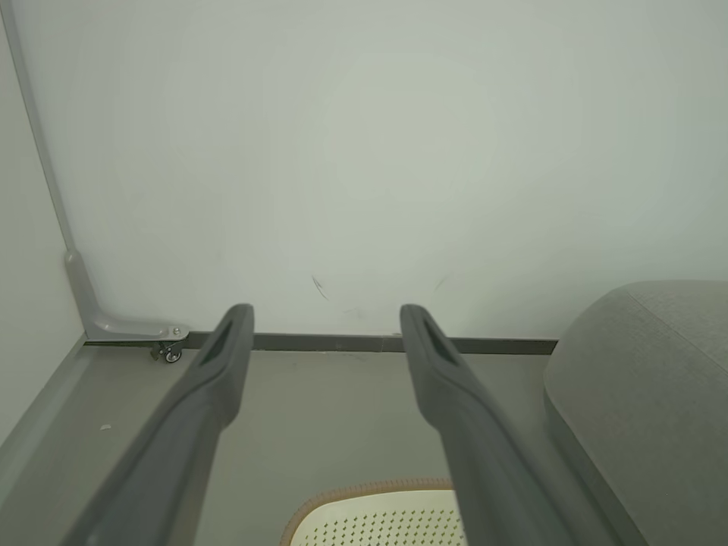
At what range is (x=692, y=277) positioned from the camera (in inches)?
36.33

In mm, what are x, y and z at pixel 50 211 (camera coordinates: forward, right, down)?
(636, -584, -117)

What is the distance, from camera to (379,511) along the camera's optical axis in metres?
0.474

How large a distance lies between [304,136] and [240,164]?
13.1 centimetres

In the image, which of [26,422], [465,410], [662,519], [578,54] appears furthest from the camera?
[578,54]

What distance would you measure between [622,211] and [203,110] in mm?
865

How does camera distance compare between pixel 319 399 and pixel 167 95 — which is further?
pixel 319 399

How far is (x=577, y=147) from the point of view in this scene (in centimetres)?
74.0

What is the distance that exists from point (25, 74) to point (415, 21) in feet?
2.141

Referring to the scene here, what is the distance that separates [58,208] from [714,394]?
1.053 m

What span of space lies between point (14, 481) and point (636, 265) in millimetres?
1312

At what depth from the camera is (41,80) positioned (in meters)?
0.577

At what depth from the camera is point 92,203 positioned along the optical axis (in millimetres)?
677

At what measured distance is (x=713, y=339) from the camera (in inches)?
18.72

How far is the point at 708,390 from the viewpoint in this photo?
444 mm

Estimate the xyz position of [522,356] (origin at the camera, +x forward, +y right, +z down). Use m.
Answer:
(0.985, 0.412, 0.217)

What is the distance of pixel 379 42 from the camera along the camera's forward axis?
62.0 cm

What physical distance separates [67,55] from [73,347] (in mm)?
534

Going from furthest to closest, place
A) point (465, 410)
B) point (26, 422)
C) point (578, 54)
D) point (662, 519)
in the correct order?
point (578, 54), point (26, 422), point (662, 519), point (465, 410)

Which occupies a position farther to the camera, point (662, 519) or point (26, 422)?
point (26, 422)

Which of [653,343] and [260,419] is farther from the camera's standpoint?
[260,419]

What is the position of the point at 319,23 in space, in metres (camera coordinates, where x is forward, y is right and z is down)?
(0.598, -0.071, -0.402)

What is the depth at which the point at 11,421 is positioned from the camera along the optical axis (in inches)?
19.98
